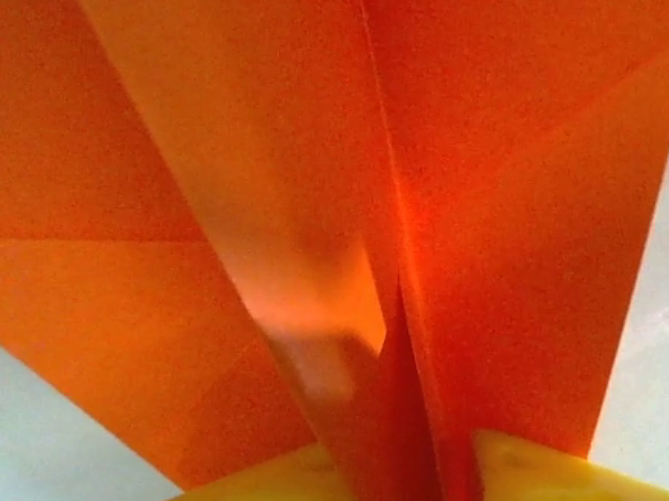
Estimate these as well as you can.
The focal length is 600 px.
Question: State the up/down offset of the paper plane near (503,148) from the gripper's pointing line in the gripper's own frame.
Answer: 4.5 centimeters up

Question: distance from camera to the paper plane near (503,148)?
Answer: around 8.9 centimeters

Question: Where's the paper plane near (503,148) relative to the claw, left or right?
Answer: right

